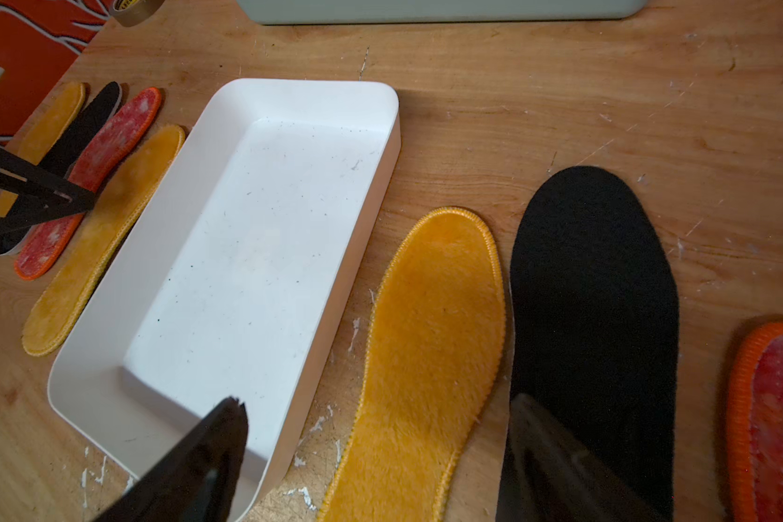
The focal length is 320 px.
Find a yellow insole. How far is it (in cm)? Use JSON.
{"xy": [436, 329], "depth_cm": 19.5}
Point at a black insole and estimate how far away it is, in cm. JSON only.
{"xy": [592, 284], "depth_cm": 17.8}
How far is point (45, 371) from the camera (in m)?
0.27
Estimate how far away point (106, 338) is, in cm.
24.2
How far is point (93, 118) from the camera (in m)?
0.42
